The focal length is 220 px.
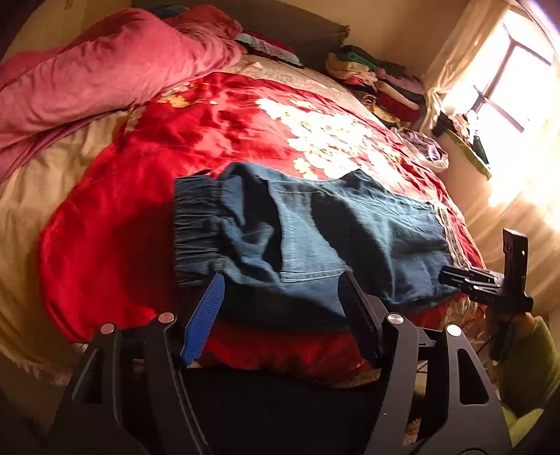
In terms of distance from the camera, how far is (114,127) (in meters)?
0.258

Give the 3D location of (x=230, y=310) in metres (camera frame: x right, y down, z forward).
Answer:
(-0.037, 0.066, 0.152)

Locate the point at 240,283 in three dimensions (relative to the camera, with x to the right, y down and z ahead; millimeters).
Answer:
(-26, 40, 139)

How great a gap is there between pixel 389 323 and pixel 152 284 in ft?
0.547

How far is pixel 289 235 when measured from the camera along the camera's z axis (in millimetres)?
191

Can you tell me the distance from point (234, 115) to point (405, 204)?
0.351 meters

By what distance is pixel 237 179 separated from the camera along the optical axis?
0.611 ft

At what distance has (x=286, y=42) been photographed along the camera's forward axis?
4.644 ft

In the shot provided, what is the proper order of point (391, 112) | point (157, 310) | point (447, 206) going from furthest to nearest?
point (391, 112)
point (447, 206)
point (157, 310)

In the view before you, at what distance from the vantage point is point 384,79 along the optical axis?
4.714 ft

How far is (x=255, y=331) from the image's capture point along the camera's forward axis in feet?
0.534

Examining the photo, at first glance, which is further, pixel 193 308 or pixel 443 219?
pixel 443 219

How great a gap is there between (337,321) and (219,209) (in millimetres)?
135

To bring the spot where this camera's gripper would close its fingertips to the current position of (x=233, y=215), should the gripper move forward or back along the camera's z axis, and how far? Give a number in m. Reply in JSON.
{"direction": "forward", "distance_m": 0.036}

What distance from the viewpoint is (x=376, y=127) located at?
2.408 ft

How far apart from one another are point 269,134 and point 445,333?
0.345m

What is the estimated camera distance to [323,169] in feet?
1.104

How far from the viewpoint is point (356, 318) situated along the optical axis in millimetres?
83

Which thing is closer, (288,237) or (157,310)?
(157,310)

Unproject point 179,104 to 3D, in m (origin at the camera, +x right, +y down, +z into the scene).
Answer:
(-0.182, -0.216, 0.319)

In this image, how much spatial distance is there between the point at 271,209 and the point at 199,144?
0.179 metres

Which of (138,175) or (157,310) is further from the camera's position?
(138,175)

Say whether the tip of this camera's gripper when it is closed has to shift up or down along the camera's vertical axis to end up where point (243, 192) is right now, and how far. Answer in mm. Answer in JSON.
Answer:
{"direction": "up", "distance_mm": 62}

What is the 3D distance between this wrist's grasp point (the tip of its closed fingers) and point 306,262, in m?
0.061

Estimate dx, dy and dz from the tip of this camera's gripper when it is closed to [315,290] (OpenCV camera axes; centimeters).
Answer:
(3.0, 2.0, 3.8)

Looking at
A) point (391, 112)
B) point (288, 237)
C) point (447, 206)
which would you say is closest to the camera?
point (288, 237)

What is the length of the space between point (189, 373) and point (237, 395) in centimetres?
4.2
